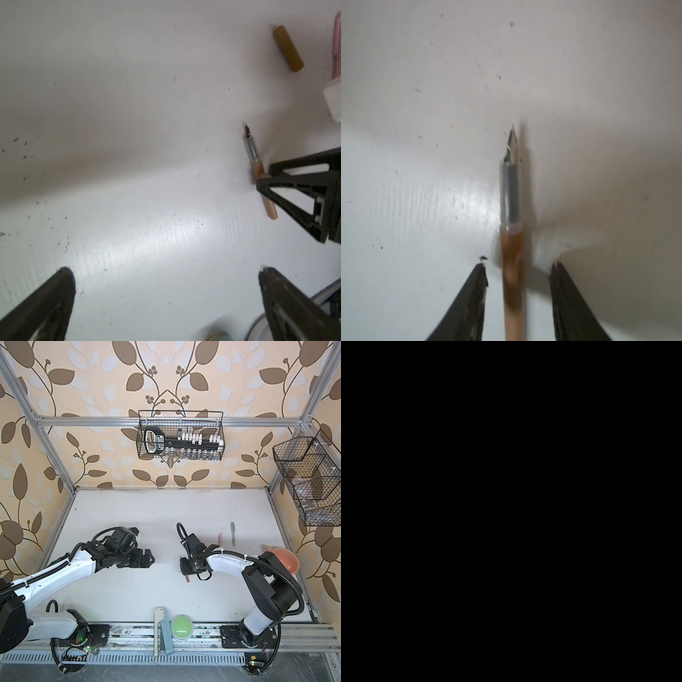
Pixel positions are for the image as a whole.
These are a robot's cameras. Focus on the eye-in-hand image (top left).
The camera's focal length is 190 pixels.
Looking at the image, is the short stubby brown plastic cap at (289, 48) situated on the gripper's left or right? right
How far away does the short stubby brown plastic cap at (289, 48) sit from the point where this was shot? 236 millimetres
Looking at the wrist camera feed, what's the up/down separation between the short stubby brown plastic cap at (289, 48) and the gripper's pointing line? up 108 millimetres
